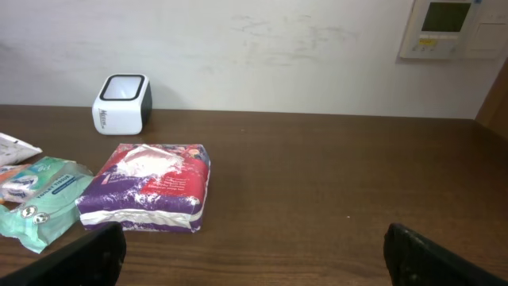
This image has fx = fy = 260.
sideways move to the packet near <36, 222> ... left by 224 mm
fingertip plane to the packet near <36, 222> ... 132 mm
